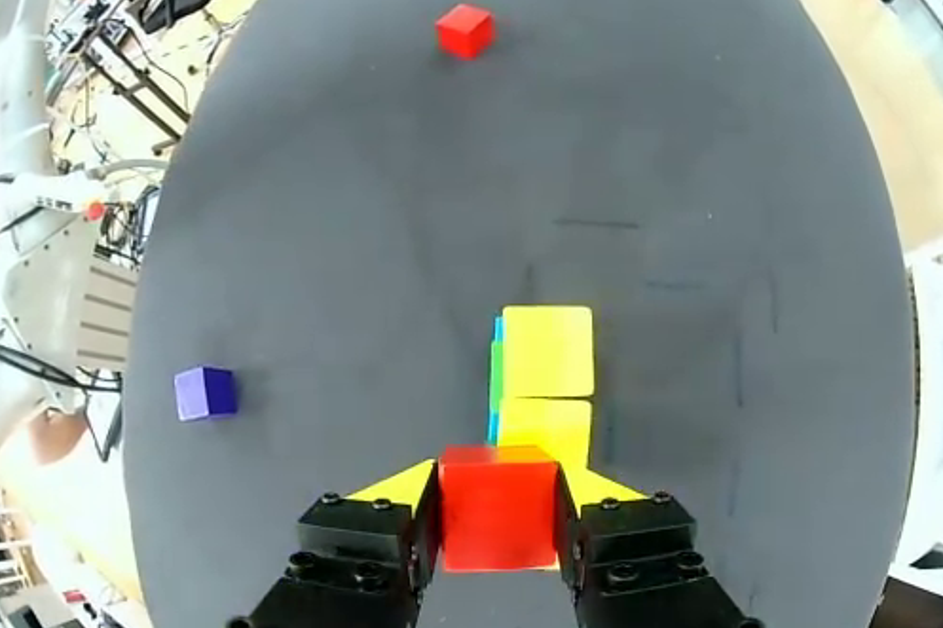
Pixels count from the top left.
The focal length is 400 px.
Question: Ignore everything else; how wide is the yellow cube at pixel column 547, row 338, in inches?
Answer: 1 inch

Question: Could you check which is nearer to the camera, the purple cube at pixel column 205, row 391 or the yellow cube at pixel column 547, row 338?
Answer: the yellow cube

